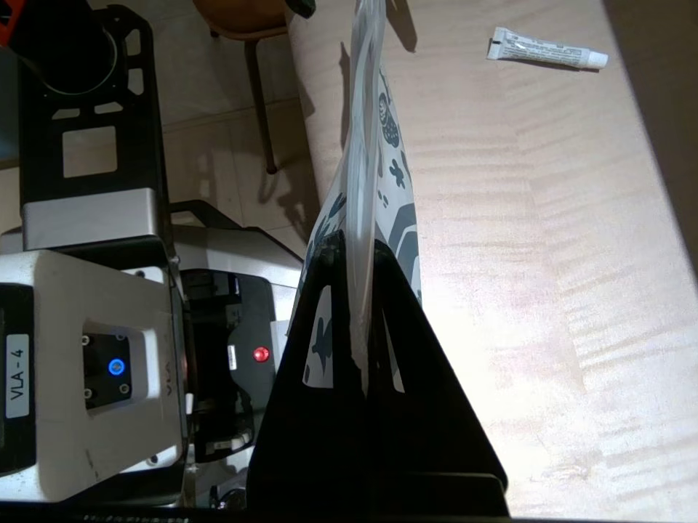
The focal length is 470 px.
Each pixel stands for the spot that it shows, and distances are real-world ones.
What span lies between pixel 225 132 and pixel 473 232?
96.2cm

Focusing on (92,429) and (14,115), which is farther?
(14,115)

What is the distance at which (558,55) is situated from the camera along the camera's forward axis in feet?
1.042

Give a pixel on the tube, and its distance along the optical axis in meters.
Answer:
(545, 55), 0.318 meters

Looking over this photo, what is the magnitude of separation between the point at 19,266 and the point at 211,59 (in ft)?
3.542

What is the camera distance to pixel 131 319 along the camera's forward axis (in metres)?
0.374

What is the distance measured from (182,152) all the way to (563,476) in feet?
3.537

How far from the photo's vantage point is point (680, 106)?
324mm

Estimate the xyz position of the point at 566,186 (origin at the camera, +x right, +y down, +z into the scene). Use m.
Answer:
(0.139, -0.048, 0.313)

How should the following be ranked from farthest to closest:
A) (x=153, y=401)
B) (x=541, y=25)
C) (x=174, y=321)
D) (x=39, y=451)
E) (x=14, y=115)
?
(x=14, y=115) > (x=174, y=321) > (x=153, y=401) > (x=541, y=25) > (x=39, y=451)

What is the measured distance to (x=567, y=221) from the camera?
30.9 centimetres

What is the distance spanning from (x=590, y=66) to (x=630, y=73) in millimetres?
29

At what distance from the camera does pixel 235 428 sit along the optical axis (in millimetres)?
839

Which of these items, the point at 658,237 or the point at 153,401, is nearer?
the point at 658,237

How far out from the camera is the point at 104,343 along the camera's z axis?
471mm

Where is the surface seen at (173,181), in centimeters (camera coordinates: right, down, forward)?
(-42.9, -19.4, 111.8)

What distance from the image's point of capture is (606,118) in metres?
0.322

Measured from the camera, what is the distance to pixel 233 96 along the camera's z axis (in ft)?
3.785
